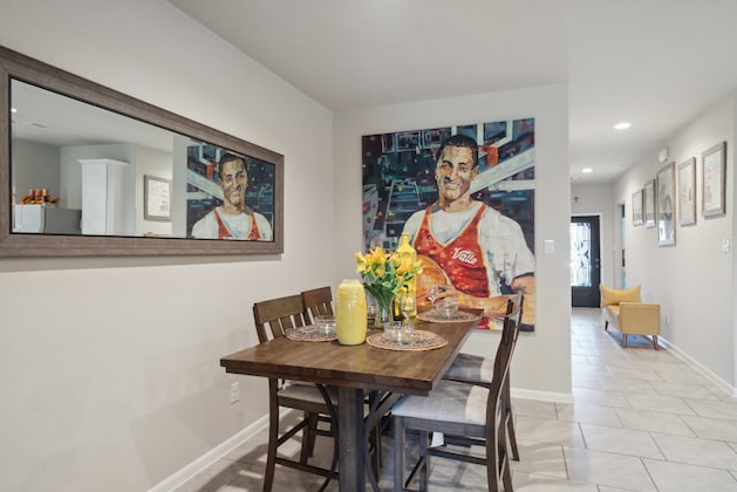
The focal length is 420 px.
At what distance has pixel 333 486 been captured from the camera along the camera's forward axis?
2182 mm

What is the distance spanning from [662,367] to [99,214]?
5036mm

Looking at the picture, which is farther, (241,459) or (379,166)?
(379,166)

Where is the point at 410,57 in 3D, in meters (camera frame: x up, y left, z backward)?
(1.28, -0.29, -2.86)

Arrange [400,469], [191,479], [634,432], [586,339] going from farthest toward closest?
[586,339] → [634,432] → [191,479] → [400,469]

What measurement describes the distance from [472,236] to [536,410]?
1.43 m

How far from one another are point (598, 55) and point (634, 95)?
106 cm

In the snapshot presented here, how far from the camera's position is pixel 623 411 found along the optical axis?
312 centimetres

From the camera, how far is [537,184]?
338 centimetres

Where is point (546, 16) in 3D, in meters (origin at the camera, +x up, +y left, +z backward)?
(1.28, -1.00, -2.34)

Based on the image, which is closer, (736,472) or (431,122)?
(736,472)

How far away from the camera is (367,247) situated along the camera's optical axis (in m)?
3.91

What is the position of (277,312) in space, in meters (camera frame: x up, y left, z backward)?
(-0.34, 0.47, -2.17)

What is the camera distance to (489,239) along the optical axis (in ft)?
11.4

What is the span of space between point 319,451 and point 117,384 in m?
1.24

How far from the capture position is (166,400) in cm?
215

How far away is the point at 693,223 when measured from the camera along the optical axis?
415cm

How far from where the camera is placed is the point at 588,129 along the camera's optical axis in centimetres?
462

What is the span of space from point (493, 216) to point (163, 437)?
276cm

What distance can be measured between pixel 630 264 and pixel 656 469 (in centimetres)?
532

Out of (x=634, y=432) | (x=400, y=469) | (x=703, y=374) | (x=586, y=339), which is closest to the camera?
(x=400, y=469)

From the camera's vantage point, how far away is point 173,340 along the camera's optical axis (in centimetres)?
219
